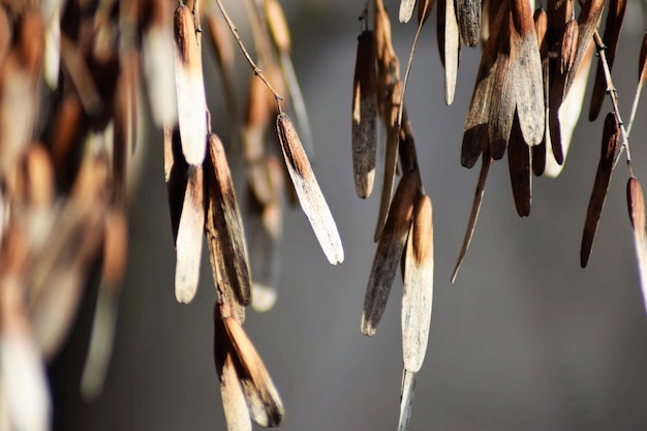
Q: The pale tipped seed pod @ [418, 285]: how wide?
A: 0.2 inches
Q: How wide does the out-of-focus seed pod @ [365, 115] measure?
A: 0.2 inches
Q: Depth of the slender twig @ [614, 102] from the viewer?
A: 7.7 inches
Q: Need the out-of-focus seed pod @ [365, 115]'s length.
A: 1.4 inches
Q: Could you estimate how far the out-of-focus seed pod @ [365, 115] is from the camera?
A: 8.6 inches
